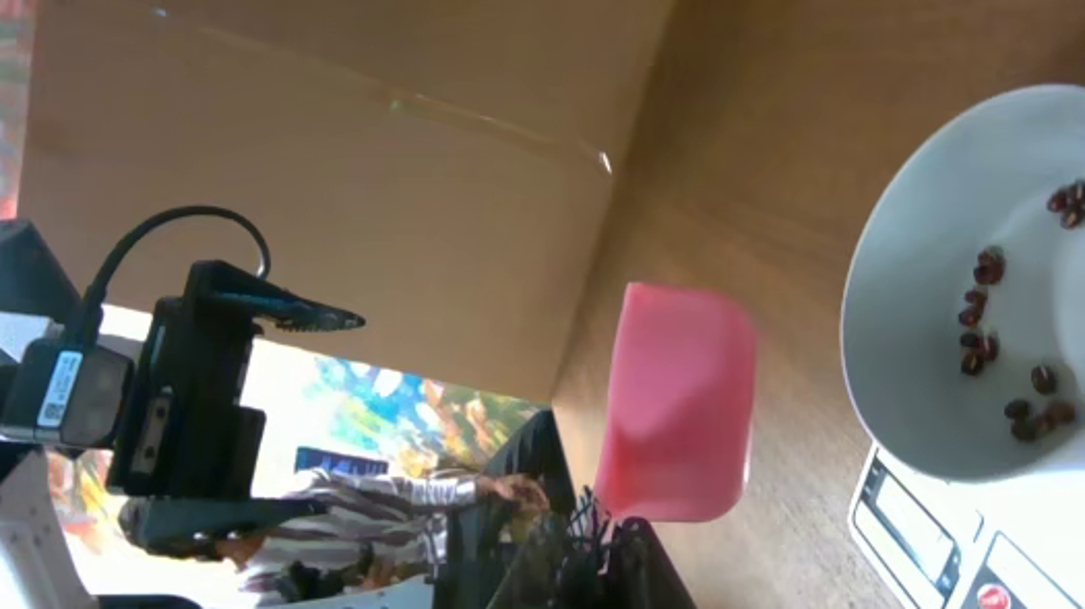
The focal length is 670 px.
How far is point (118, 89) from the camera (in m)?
0.859
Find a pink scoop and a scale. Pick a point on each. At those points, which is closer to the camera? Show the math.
Pink scoop: pixel (674, 463), depth ≈ 10.6 cm
Scale: pixel (1036, 574), depth ≈ 22.6 cm
Depths: 10.6 < 22.6
Closer to the camera: pink scoop
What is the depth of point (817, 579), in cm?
36.6
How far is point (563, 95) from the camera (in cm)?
95.5
